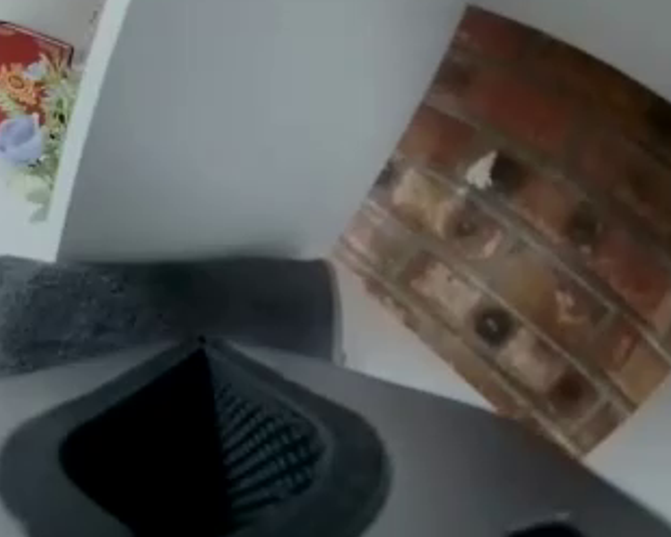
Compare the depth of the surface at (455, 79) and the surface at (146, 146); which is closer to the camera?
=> the surface at (146, 146)
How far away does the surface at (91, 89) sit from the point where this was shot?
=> 0.055 metres
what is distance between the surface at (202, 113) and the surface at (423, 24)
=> 0.153 metres
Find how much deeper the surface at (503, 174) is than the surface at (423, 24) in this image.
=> 0.134 metres
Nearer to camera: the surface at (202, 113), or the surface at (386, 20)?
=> the surface at (202, 113)
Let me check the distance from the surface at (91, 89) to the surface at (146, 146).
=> 0.023 metres
